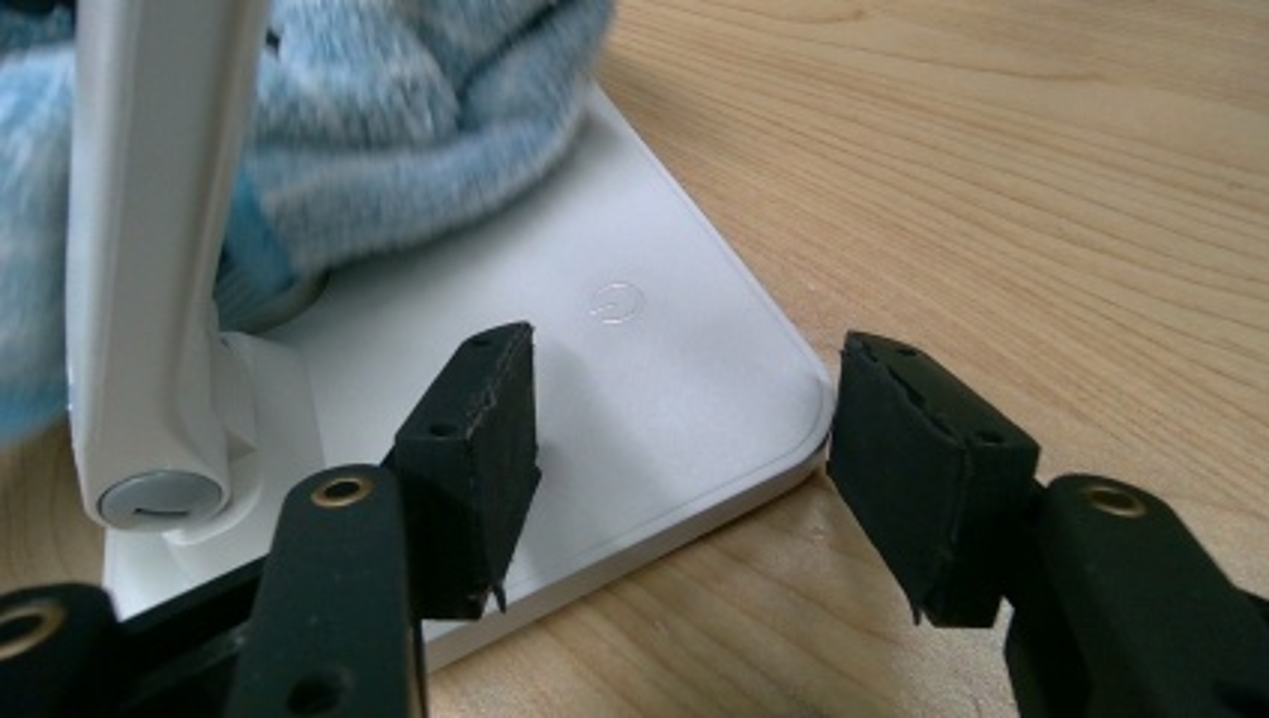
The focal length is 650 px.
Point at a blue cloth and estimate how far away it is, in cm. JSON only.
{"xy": [417, 118], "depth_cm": 13.4}
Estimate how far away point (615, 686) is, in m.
0.099
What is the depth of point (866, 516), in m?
0.085
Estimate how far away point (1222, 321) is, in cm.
11.8
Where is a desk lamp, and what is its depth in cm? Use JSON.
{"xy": [683, 396], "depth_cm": 11.1}
